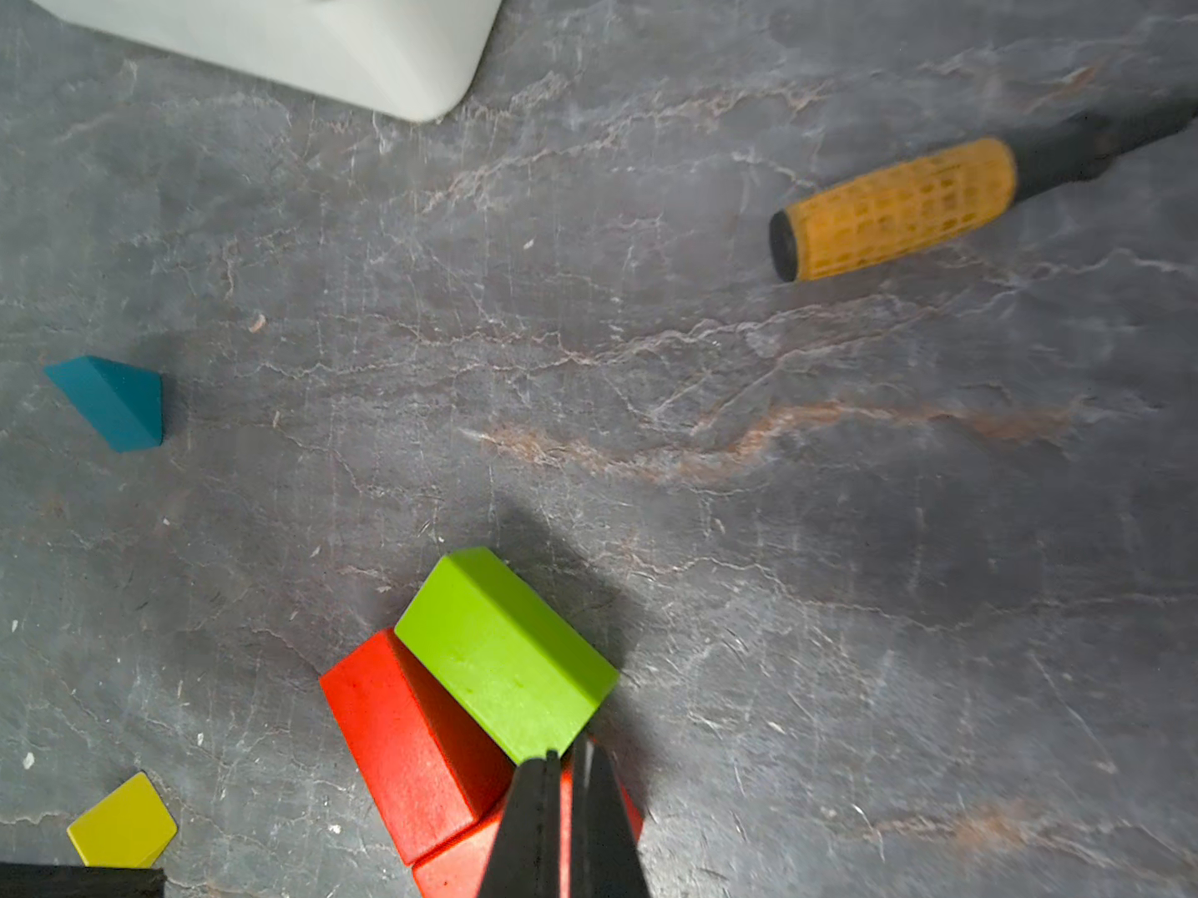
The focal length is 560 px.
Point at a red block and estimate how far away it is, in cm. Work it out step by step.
Location: (435, 769)
Endpoints: (343, 660), (468, 826)
Apparent span = √((468 - 343)² + (826 - 660)²) = 208 px
Real span ≈ 6.0 cm
Depth = focal length · real span / apparent span = 560 · 6.0 / 208 = 16.2 cm
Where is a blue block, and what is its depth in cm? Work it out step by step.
Location: (112, 390)
Endpoints: (87, 420), (143, 368)
Apparent span = √((143 - 87)² + (420 - 368)²) = 76 px
Real span ≈ 3.3 cm
Depth = focal length · real span / apparent span = 560 · 3.3 / 76 = 24.3 cm
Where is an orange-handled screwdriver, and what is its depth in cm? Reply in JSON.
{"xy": [880, 217], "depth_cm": 14.5}
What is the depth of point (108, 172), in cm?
27.1
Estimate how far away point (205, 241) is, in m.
0.25
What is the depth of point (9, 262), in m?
0.29
